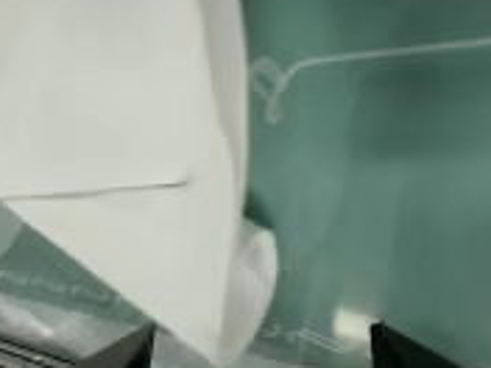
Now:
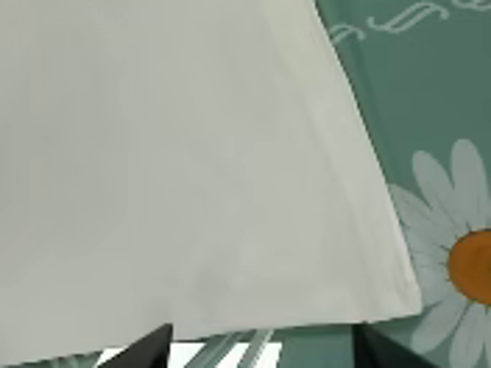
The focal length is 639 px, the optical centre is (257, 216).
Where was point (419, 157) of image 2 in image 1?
out of view
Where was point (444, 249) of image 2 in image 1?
out of view
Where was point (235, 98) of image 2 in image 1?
out of view
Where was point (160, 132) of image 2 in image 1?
out of view
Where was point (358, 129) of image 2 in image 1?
out of view
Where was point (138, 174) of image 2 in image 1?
out of view
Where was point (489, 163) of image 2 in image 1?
out of view
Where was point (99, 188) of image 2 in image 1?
out of view
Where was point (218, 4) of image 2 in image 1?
out of view
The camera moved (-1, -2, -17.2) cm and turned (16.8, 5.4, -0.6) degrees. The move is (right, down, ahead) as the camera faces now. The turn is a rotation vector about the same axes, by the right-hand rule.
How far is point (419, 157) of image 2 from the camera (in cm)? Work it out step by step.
Match in image 1: out of view, so can't triangulate
Depth ≈ 28.6 cm
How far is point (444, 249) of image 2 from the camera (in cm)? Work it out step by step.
Match in image 1: out of view, so can't triangulate
Depth ≈ 29.9 cm
